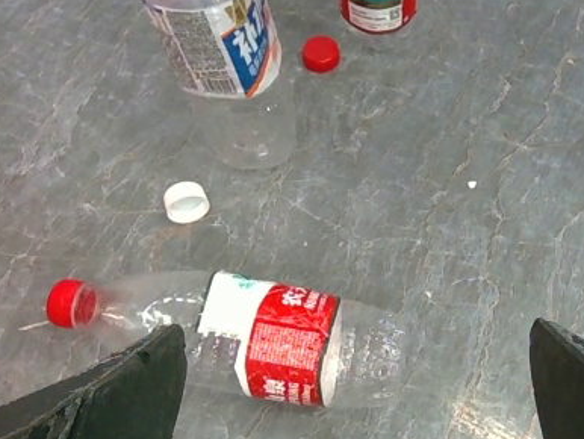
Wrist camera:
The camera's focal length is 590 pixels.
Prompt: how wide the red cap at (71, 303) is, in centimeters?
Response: I'd estimate 3.0 centimeters.

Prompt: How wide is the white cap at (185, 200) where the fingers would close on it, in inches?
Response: Probably around 1.2 inches.

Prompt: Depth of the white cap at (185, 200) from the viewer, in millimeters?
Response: Approximately 427 millimeters.

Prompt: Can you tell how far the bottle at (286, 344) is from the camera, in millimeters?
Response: Its depth is about 348 millimeters.

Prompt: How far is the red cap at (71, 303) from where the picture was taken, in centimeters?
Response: Estimated at 37.1 centimeters.

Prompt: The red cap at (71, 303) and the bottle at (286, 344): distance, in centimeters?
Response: That's roughly 14.2 centimeters.

